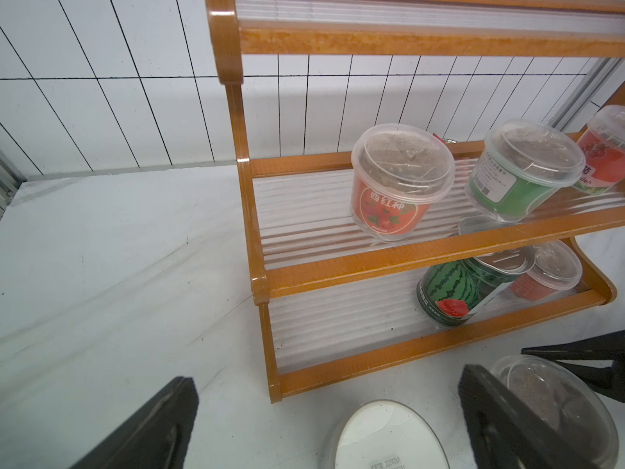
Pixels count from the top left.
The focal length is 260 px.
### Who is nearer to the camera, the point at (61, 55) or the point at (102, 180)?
point at (61, 55)

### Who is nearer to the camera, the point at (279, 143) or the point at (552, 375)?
point at (552, 375)

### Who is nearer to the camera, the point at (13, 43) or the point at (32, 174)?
point at (13, 43)

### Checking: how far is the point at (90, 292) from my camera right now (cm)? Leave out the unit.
33.2

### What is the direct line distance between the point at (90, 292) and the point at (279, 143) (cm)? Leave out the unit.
37.2

